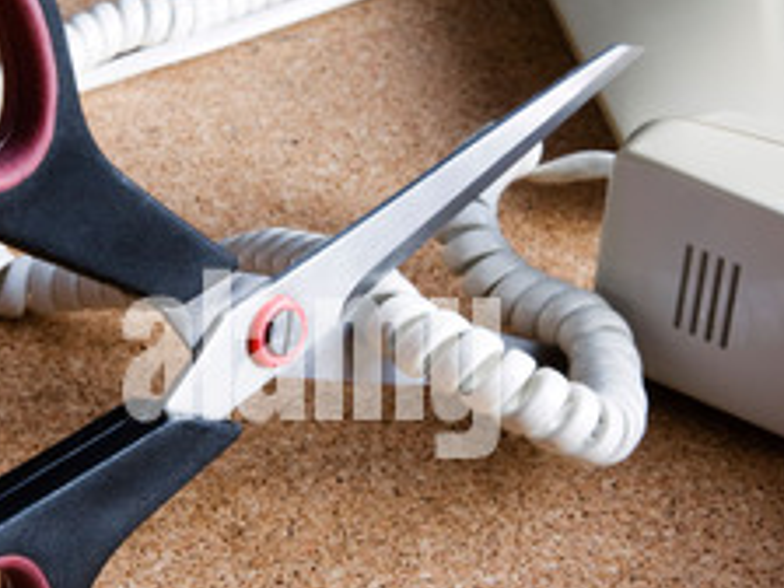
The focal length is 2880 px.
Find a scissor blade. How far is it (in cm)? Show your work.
Position in the image: (372, 246)
Endpoints: (166, 404), (631, 47)
Size in pixels = √((631 − 166)² + (404 − 47)²) = 586 px
Actual size ≈ 10.5 cm
Distance from the camera = focal length × actual size / size in pixels = 2880 × 10.5 / 586 = 51.6 cm
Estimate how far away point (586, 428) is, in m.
0.529
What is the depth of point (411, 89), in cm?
64.0
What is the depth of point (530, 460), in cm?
54.8
